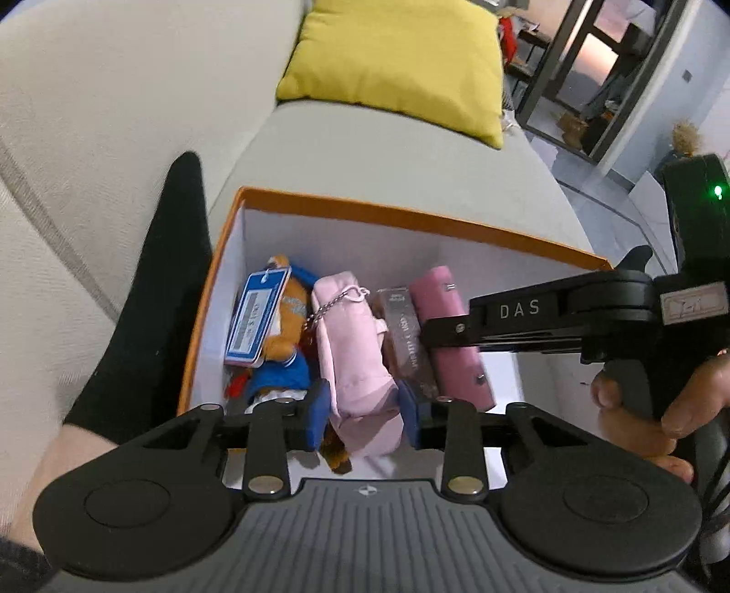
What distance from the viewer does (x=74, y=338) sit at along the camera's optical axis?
0.168 metres

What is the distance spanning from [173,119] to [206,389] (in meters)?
0.262

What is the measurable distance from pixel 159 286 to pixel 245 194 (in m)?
0.101

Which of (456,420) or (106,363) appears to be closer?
(456,420)

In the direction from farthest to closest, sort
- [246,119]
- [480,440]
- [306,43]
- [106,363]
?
[306,43] > [246,119] > [106,363] > [480,440]

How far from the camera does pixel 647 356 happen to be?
104 millimetres

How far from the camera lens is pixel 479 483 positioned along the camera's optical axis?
0.200ft

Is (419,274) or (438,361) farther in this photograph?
(419,274)

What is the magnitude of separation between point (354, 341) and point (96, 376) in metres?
0.164

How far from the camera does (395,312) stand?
21.1 centimetres

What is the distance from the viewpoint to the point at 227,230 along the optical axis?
16.0 cm

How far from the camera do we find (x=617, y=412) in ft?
0.408

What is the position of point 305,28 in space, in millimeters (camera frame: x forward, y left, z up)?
(487, 113, 548)

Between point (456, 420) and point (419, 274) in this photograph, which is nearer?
point (456, 420)

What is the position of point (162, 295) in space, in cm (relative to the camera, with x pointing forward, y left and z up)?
(21.2, 14.2, 1.2)

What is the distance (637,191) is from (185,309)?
2753 mm

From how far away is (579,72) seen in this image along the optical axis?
207.0 cm

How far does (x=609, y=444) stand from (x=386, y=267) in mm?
180

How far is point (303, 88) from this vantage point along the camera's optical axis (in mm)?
496

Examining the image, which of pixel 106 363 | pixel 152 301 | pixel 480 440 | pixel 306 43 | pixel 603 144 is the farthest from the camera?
pixel 603 144

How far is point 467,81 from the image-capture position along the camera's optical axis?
19.66 inches

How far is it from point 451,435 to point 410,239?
14.9 cm

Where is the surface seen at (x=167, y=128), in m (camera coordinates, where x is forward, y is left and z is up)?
(0.242, 0.179, 0.168)
